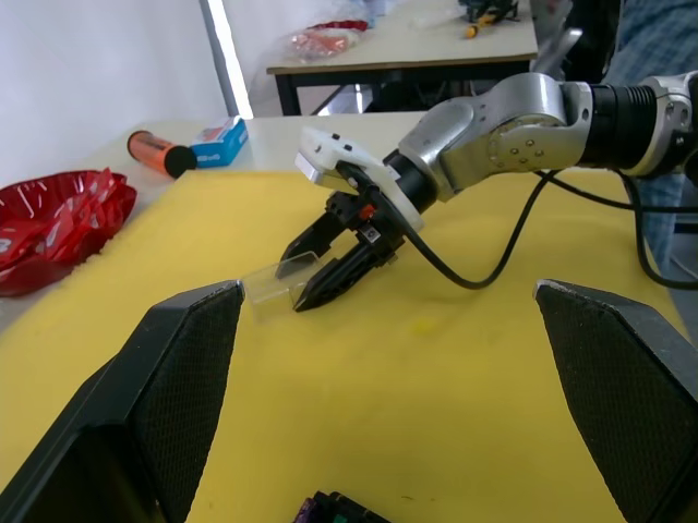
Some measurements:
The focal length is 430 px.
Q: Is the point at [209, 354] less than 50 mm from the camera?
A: No
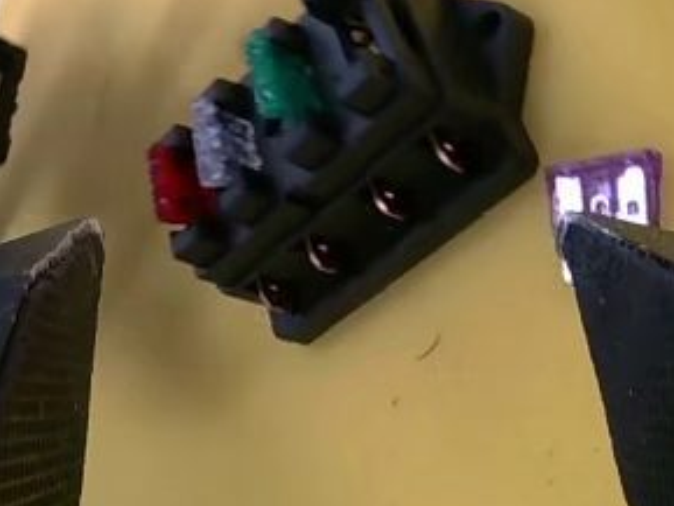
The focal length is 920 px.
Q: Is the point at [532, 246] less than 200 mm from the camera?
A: Yes
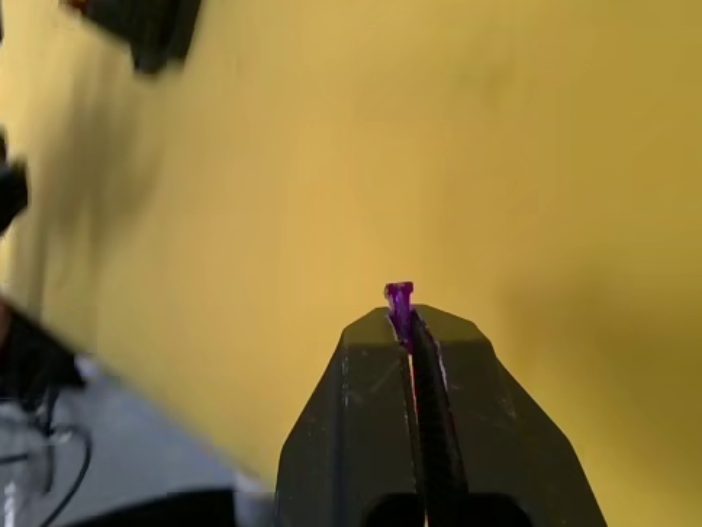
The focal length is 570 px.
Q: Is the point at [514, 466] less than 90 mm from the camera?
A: Yes
